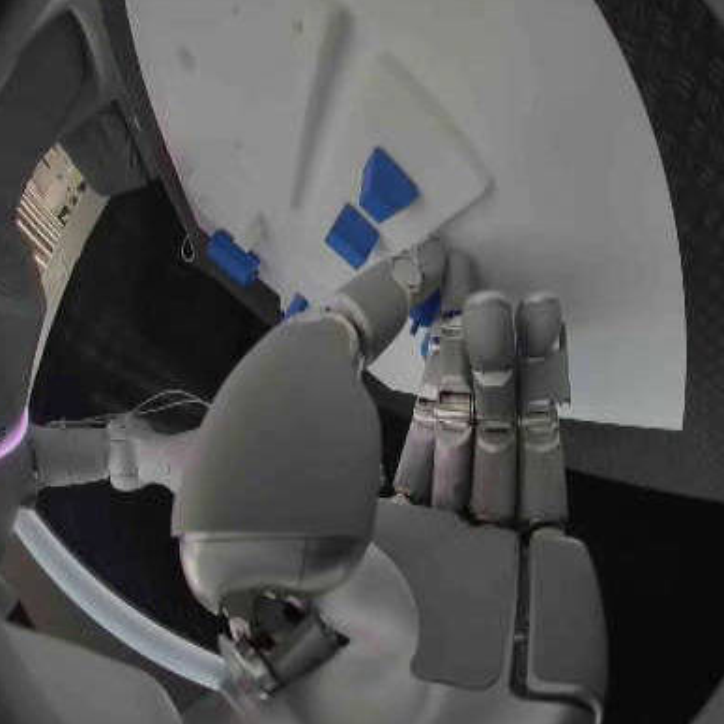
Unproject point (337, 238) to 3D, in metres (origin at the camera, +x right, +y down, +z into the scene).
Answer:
(-0.012, -0.045, 0.111)

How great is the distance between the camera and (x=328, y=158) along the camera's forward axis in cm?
10.3

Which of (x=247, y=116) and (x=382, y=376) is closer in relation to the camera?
(x=247, y=116)

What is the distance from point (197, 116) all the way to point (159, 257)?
93.2 cm

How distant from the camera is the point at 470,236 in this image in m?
0.097

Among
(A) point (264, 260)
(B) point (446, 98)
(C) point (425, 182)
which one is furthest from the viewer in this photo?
(A) point (264, 260)

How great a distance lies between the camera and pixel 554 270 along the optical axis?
8.1 centimetres

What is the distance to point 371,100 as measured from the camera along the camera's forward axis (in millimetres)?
66

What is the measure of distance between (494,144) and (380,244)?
7.1 cm

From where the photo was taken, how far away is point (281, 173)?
0.424 ft

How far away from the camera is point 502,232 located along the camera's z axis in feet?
0.279

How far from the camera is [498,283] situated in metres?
0.107

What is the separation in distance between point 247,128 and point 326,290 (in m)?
0.131

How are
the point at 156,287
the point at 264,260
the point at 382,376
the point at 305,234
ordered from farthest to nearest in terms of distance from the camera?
the point at 156,287, the point at 382,376, the point at 264,260, the point at 305,234

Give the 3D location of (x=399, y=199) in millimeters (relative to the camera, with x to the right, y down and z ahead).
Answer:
(12, -46, 81)

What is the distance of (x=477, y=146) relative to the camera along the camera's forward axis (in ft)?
0.214

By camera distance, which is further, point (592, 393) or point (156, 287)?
point (156, 287)

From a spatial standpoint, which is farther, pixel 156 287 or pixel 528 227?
pixel 156 287

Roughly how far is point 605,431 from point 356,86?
250 mm

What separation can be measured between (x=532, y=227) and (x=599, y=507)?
0.894ft

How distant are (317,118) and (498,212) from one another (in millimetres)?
80

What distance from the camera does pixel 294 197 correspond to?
139mm

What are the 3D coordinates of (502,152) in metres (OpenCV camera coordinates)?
(0.043, -0.053, 0.062)
